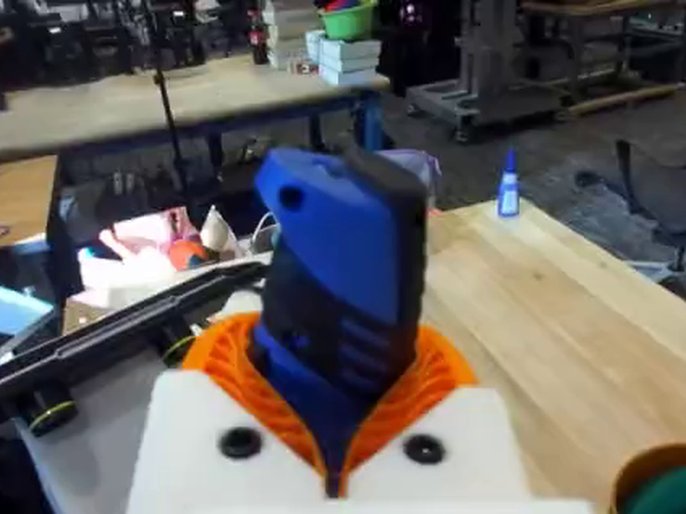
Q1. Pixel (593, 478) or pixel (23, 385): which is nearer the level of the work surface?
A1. Pixel (593, 478)

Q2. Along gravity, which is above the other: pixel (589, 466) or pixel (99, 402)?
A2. Pixel (99, 402)

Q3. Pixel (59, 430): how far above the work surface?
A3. 0.296 m

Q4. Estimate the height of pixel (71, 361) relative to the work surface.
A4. 0.321 m

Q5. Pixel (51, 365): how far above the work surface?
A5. 0.324 m

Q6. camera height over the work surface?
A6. 0.459 m

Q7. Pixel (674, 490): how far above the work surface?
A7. 0.083 m

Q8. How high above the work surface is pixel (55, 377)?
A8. 0.317 m

